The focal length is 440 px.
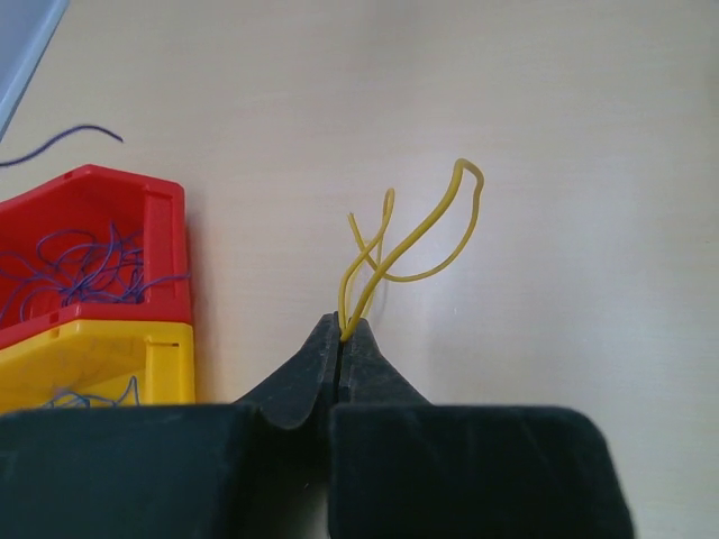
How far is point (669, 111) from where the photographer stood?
29.6cm

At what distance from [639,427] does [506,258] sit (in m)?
0.120

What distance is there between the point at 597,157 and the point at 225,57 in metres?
0.358

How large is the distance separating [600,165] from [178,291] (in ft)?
0.986

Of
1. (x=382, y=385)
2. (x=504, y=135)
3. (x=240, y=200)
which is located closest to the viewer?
(x=382, y=385)

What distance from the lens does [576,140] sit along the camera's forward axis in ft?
1.001

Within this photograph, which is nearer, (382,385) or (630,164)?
(382,385)

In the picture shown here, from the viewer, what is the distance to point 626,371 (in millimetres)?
245

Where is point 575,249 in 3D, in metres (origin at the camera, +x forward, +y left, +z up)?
(0.278, -0.135, 0.016)

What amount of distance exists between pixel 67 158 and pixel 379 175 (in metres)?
0.333

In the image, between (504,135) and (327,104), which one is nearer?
(504,135)

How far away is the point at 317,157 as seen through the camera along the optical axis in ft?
1.180

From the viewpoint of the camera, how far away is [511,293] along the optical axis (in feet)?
0.912

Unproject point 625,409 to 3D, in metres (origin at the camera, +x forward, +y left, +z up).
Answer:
(0.238, -0.144, -0.073)

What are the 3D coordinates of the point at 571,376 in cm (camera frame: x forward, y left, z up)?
(25.1, -12.0, -5.8)

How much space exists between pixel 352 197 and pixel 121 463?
0.314 m

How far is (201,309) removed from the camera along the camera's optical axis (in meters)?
0.334

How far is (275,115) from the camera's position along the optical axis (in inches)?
15.36

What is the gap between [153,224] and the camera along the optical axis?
1.052 feet

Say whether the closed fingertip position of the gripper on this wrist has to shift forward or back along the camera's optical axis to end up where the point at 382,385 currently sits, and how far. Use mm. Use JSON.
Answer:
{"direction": "back", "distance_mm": 64}

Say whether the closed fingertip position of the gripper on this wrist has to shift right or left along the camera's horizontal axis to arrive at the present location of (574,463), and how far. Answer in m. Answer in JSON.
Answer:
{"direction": "right", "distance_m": 0.021}

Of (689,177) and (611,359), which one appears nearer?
(611,359)

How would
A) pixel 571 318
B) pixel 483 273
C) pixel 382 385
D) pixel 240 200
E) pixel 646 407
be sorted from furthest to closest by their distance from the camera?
pixel 240 200, pixel 483 273, pixel 571 318, pixel 646 407, pixel 382 385

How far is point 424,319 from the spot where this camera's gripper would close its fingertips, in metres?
0.145

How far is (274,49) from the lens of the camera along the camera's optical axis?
16.67 inches

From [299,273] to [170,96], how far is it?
259mm

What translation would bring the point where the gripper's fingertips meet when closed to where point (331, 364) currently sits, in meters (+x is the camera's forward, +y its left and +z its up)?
(-0.051, 0.001, -0.004)
